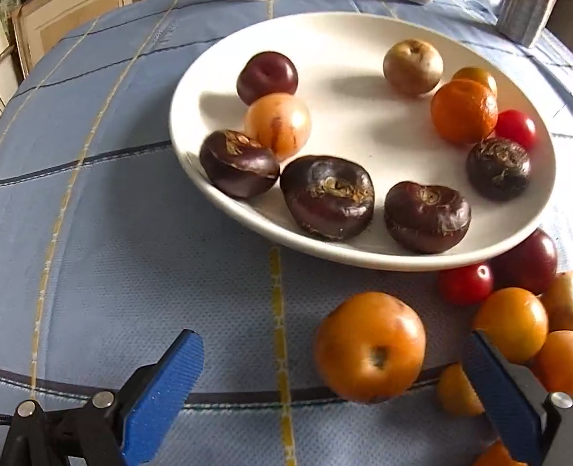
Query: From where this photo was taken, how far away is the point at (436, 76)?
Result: About 18.7 cm
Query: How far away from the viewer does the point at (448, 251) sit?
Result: About 12.7 cm
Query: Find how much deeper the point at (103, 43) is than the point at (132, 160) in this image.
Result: About 13.1 cm
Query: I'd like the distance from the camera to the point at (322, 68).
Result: About 23.1 cm
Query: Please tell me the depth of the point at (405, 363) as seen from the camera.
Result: About 10.1 cm
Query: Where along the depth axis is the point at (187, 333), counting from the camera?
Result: About 10.5 cm
